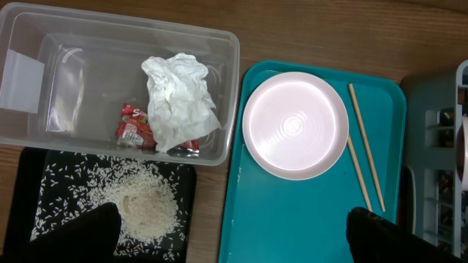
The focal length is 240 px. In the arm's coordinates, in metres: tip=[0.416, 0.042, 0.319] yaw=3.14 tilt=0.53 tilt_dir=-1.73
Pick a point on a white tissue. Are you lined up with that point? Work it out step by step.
White tissue: pixel (183, 120)
Going straight down, the gripper lands at: (217, 164)
Gap right in the picture ≈ -0.056 m
Gap up in the picture ≈ 0.072 m
Picture right, in the arm's axes = (cos(yaw), sin(yaw)) = (cos(3.14), sin(3.14)) = (-1.000, 0.002)
Picture up, in the arm's axes = (-sin(yaw), cos(yaw)) = (-0.002, -1.000)
Move = gap right × picture right + gap up × picture up = -0.056 × (-1.000, 0.002) + 0.072 × (-0.002, -1.000) = (0.056, -0.072) m
New position = tip + move = (0.416, 0.042) + (0.056, -0.072) = (0.472, -0.030) m
Distance to move = √(0.056² + (-0.072)²) = 0.091 m
Lined up (within 0.02 m)? 0.091 ≥ 0.02, so no
